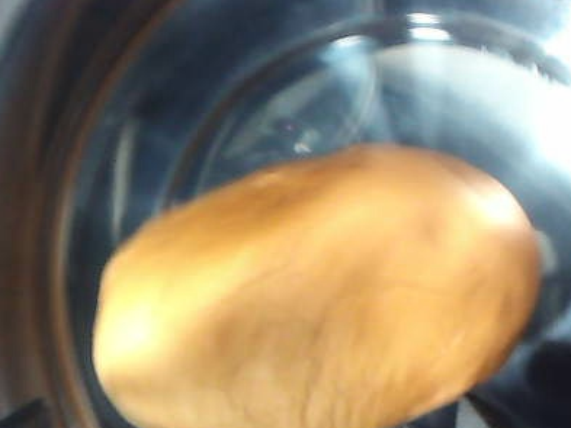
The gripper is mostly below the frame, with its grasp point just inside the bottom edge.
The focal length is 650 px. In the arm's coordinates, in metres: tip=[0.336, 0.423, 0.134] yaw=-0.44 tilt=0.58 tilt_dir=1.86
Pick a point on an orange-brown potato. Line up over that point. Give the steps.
Orange-brown potato: at (324, 301)
Spot straight below the gripper: (261, 419)
Offset right in the picture: about 0.015 m
Offset up in the picture: about 0.022 m
Picture right, in the arm's axes = (cos(yaw), sin(yaw)) = (cos(-0.44), sin(-0.44)) = (0.905, -0.426)
Picture up, in the arm's axes = (-sin(yaw), cos(yaw)) = (0.426, 0.905)
Move = offset right * picture right + offset up * picture up = 0.015 * (0.905, -0.426) + 0.022 * (0.426, 0.905) = (0.023, 0.014) m
New position = tip + move = (0.336, 0.423) + (0.023, 0.014) = (0.359, 0.437) m
Length of the move = sqrt(0.023^2 + 0.014^2) = 0.027 m
Lined up already (within 0.02 m)? 0.027 >= 0.02, so no
